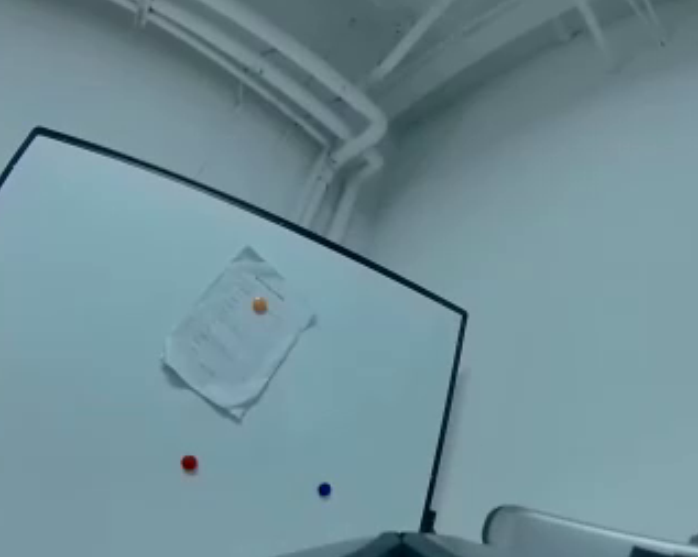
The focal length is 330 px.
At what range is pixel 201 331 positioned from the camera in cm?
63.5

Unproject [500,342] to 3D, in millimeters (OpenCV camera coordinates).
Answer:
(502, 196, 1016)

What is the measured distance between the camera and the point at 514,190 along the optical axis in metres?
1.330

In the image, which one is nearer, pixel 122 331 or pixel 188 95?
pixel 122 331

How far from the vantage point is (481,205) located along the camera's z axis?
4.719ft

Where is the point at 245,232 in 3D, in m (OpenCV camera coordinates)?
(-0.225, -0.105, 0.744)

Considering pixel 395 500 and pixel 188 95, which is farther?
pixel 188 95

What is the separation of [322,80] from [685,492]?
6.725 feet

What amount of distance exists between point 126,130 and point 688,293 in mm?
2182

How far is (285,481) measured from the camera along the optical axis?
589mm

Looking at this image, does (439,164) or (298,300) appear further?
(439,164)

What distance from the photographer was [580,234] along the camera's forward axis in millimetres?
979

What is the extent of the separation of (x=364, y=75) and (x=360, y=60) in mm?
400

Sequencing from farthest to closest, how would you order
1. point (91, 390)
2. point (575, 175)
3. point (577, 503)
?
point (575, 175) → point (577, 503) → point (91, 390)

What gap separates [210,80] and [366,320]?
1.719 m

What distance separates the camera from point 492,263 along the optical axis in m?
1.226

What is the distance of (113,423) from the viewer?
0.512m

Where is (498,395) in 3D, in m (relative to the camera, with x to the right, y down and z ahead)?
(0.467, 0.350, 0.921)

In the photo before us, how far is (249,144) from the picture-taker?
1.772 metres

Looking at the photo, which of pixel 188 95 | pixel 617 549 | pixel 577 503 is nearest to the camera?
pixel 617 549

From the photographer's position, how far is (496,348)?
3.345 feet

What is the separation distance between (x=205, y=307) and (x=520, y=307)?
3.065ft

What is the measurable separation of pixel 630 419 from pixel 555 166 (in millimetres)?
1020
